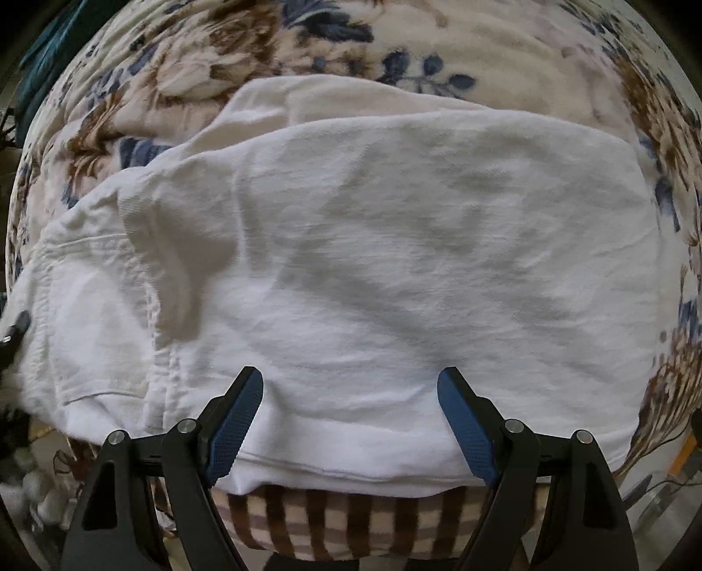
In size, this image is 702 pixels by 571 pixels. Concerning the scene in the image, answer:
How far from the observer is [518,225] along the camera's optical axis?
0.090 m

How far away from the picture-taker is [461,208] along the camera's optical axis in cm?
9.2

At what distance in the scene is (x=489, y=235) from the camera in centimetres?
9.4

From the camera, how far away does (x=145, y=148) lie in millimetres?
187

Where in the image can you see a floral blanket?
(263, 39)

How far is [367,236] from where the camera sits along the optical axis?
0.334 feet

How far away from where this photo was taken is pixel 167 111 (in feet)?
0.588

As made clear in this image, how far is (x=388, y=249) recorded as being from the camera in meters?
0.101

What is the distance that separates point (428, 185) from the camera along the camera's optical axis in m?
0.093

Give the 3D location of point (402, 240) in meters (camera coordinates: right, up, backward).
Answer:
(0.023, 0.023, -0.100)
